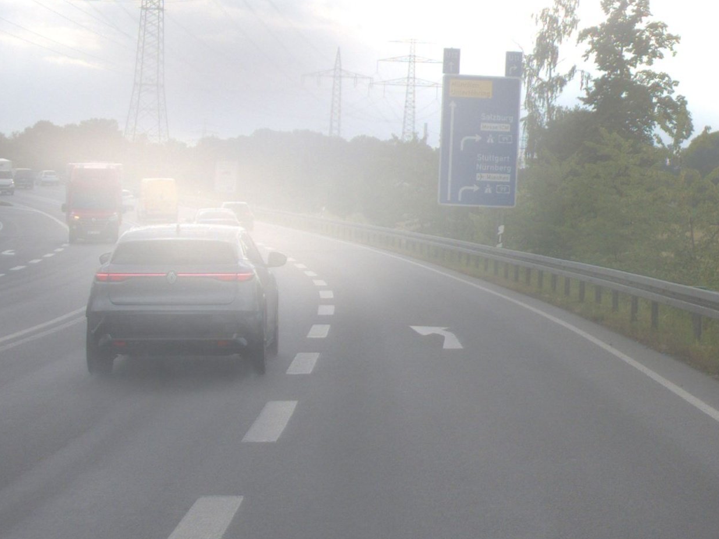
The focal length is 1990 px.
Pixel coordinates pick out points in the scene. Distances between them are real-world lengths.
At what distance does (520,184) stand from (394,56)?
631cm

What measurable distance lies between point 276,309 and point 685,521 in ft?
28.5

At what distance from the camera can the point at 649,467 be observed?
493 inches

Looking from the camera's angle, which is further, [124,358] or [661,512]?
[124,358]

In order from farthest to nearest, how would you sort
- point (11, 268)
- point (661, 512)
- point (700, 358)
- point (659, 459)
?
point (700, 358), point (11, 268), point (659, 459), point (661, 512)

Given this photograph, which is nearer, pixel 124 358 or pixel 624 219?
pixel 124 358

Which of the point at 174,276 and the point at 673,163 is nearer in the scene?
the point at 174,276

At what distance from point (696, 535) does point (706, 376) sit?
978 cm

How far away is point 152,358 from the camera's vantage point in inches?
726

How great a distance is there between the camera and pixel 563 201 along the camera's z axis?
249 ft

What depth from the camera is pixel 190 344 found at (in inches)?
731

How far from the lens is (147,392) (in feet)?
60.6

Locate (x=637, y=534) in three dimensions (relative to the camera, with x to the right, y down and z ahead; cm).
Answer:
(140, 133, 1001)

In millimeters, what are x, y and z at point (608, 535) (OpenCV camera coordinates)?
(1229, 1305, 9819)

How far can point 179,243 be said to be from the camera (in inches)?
730

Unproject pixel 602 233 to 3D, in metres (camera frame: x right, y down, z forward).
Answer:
(9.22, -1.38, 75.50)

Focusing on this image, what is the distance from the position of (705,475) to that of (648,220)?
52853mm

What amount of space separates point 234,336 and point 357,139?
52088 millimetres

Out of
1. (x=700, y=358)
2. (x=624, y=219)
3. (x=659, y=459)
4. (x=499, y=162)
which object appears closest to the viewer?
(x=659, y=459)

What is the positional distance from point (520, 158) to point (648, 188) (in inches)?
268

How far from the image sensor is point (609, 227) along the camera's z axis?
66489mm

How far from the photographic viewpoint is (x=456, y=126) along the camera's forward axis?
230 feet

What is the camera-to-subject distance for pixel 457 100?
70309 mm
